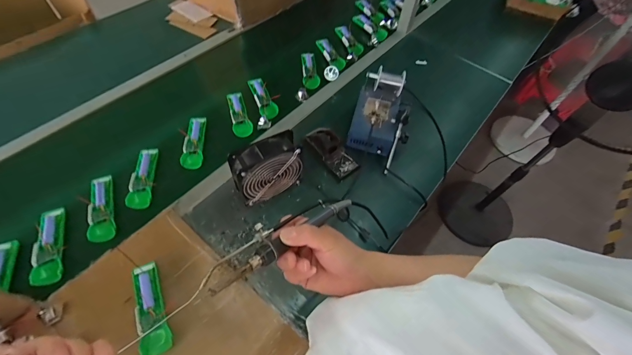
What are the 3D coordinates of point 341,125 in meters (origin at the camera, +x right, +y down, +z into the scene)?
(0.075, -0.153, 0.888)

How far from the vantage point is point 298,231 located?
31.5 centimetres

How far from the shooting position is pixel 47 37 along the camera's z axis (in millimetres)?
921

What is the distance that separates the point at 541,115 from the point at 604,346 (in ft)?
4.863

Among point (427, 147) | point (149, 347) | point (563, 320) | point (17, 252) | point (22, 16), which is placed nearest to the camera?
point (563, 320)

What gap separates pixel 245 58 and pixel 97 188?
0.723 m

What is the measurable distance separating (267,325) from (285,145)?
35.3 centimetres

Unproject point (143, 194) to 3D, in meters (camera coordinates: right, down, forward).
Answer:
(-0.385, 0.037, 0.676)

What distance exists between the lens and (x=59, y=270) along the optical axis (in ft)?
1.890

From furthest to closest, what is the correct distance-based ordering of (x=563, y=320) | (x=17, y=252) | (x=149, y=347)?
(x=17, y=252) > (x=149, y=347) > (x=563, y=320)

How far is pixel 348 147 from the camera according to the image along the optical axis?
0.787 m

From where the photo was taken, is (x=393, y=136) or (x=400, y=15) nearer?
(x=393, y=136)

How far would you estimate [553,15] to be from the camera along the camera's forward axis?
0.745 metres

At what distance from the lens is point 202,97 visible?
128.4 cm

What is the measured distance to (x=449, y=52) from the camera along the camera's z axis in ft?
3.105

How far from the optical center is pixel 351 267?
0.325m

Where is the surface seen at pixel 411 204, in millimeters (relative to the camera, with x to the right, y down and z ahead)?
(230, 65, 730)

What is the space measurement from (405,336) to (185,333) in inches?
18.33

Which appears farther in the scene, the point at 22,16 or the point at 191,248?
the point at 22,16

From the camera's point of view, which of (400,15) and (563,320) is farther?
(400,15)

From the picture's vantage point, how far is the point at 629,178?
1.161 m

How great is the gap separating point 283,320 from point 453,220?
1045 millimetres

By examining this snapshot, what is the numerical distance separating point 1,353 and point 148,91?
126.2 centimetres
